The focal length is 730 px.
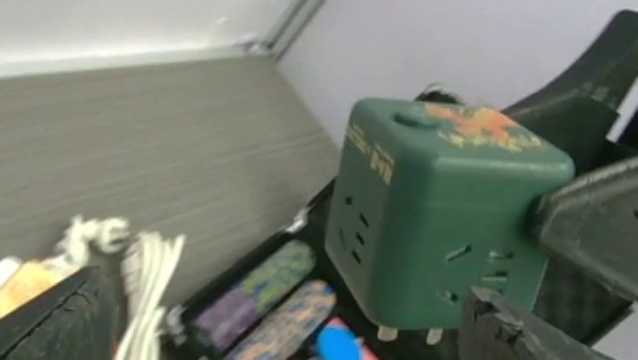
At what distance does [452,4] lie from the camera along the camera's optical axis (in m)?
0.919

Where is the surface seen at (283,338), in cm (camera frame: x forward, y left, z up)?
(65.8, 3.3, -14.4)

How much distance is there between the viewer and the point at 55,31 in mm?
754

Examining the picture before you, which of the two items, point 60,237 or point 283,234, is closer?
point 60,237

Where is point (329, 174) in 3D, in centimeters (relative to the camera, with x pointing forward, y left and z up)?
(93.9, -1.2, 0.6)

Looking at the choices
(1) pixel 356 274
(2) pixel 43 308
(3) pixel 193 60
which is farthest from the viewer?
(3) pixel 193 60

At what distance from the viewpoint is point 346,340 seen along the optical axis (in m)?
0.728

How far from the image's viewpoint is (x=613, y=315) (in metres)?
0.721

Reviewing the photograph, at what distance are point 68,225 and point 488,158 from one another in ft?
1.718

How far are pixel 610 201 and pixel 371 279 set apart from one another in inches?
2.89

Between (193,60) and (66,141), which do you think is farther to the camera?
(193,60)

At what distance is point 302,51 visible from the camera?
1.063 meters

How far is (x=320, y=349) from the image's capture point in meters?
0.701

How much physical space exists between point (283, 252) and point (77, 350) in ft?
2.010

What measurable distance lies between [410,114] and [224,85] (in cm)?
72.9

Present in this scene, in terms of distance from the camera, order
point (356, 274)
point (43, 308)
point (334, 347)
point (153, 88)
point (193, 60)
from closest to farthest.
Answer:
point (43, 308) → point (356, 274) → point (334, 347) → point (153, 88) → point (193, 60)

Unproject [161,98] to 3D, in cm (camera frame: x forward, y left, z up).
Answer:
(83.9, 18.1, 9.3)

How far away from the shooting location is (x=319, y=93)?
1055mm

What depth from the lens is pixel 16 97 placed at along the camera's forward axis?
28.03 inches

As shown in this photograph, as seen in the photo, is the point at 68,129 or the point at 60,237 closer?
the point at 60,237

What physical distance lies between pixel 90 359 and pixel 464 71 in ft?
2.779

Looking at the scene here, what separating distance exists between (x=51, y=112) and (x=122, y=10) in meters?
0.148

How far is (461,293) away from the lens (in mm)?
219
